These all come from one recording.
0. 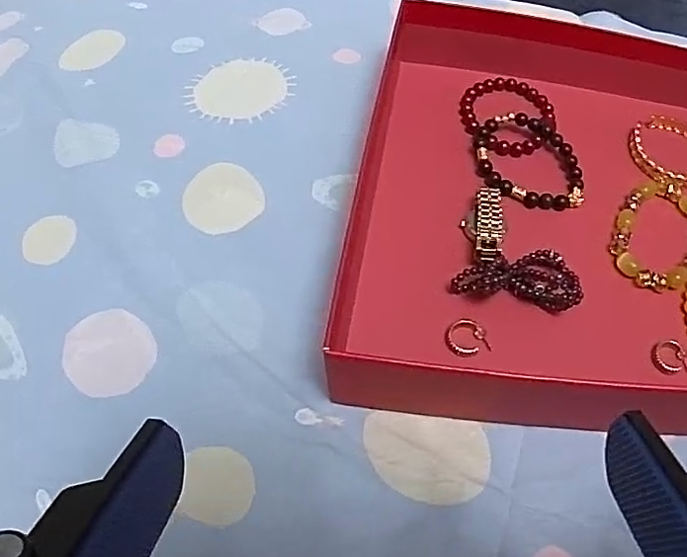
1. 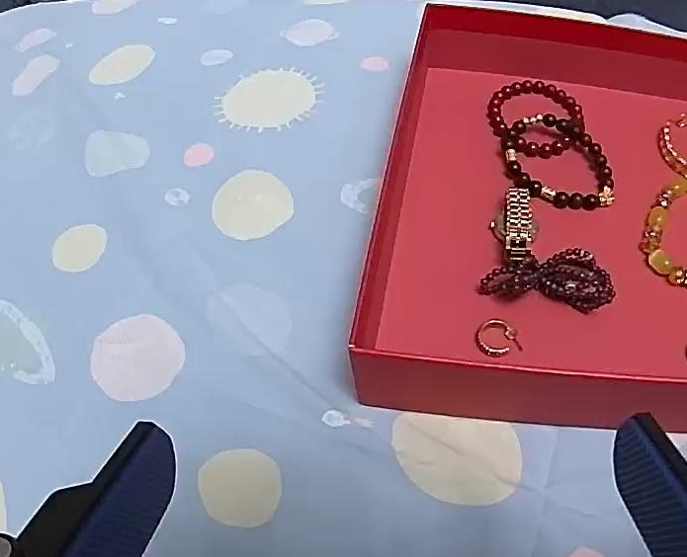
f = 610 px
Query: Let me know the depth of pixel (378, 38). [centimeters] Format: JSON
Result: {"value_cm": 41.1}
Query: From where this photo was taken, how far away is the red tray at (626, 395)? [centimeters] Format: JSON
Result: {"value_cm": 20.2}
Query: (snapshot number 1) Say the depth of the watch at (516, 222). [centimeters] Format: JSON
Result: {"value_cm": 28.3}
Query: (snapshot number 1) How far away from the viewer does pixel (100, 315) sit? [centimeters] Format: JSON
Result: {"value_cm": 28.6}
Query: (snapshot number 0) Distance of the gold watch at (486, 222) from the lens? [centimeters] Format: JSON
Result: {"value_cm": 28.9}
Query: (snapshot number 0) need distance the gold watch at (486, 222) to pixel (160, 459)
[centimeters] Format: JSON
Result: {"value_cm": 22.1}
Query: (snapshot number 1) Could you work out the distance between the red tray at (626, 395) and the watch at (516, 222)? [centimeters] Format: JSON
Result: {"value_cm": 10.9}
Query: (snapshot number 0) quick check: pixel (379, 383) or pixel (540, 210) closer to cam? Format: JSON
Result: {"value": "pixel (379, 383)"}
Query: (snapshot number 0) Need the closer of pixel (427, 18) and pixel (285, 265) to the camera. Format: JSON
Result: {"value": "pixel (285, 265)"}
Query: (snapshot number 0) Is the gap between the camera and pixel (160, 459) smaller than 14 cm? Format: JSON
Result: {"value": true}
